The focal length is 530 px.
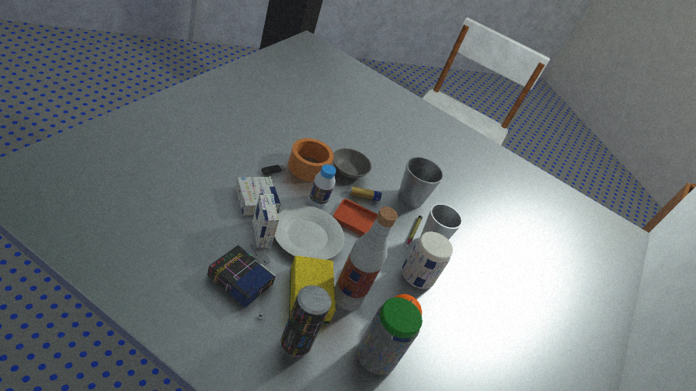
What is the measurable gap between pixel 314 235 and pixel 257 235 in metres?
0.12

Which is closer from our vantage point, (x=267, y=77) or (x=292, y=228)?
(x=292, y=228)

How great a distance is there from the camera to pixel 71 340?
170.4 cm

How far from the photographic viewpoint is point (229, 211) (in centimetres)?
105.4

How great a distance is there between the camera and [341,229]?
42.80 inches

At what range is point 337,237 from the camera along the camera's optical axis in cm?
107.1

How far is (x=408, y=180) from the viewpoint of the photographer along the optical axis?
1174 millimetres

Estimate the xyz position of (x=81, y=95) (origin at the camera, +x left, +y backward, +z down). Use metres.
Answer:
(1.297, -2.558, -0.489)

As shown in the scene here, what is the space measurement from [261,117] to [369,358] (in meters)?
0.69

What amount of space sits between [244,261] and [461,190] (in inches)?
24.58

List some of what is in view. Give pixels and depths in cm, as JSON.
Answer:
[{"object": "box", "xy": [265, 220], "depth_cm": 95.6}, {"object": "jar", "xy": [427, 260], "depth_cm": 99.7}, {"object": "cup", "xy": [415, 187], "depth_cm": 117.1}, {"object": "can", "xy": [305, 320], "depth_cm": 79.4}]

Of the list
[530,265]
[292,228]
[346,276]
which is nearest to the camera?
[346,276]

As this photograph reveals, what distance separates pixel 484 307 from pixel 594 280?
0.34 m

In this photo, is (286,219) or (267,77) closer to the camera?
(286,219)

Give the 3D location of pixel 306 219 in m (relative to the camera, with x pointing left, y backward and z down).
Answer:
(0.086, -1.092, 0.049)

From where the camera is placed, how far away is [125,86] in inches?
106.34

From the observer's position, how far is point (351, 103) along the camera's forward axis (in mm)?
1470

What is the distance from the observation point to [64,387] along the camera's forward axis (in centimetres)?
159.7
